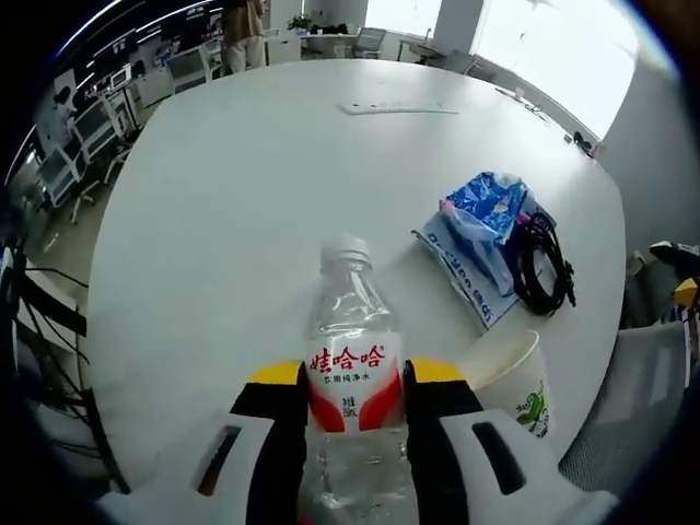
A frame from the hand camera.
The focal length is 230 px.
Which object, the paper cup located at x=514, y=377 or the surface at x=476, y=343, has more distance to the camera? Probably the surface at x=476, y=343.
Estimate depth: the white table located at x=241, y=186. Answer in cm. 22.4cm.
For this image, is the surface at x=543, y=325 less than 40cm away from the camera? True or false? true
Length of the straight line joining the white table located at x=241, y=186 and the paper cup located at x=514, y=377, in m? Around 0.291m.
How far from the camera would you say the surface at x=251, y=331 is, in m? It's roughly 0.150m from the lens.
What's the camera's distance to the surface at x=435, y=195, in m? Somewhere near 0.247m.
